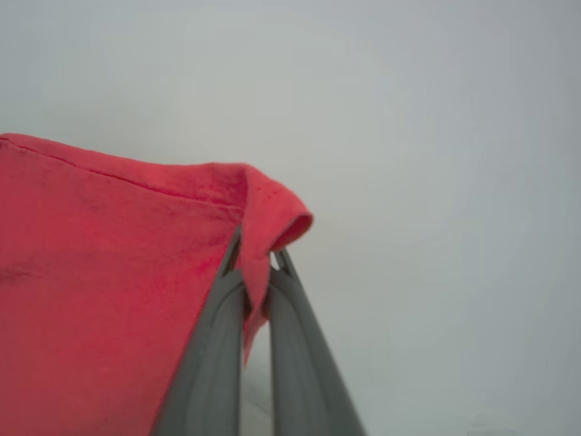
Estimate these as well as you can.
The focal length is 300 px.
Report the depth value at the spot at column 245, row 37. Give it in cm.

Maybe 34.8cm.

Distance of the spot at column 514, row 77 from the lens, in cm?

About 30.8cm from the camera.

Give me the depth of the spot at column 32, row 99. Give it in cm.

46.0cm or so.

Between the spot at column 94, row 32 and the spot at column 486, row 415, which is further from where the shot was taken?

The spot at column 486, row 415 is the farther one.

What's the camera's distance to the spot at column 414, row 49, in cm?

Roughly 31.7cm.

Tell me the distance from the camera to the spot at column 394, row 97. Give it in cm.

I'd estimate 33.7cm.

